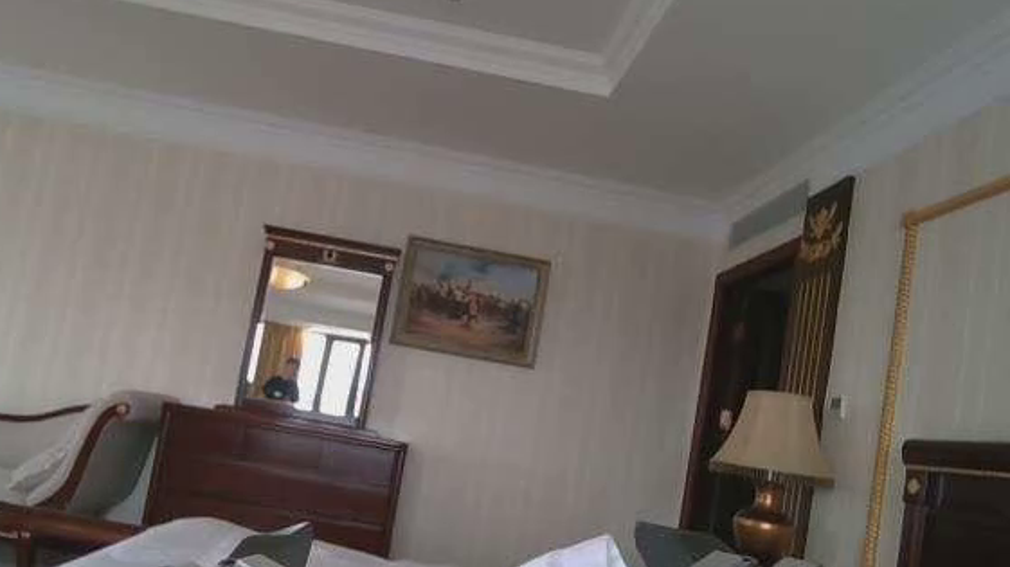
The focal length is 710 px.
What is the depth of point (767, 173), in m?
3.513
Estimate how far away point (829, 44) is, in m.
2.463
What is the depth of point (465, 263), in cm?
396.4
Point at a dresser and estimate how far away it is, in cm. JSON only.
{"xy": [256, 468], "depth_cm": 335.2}
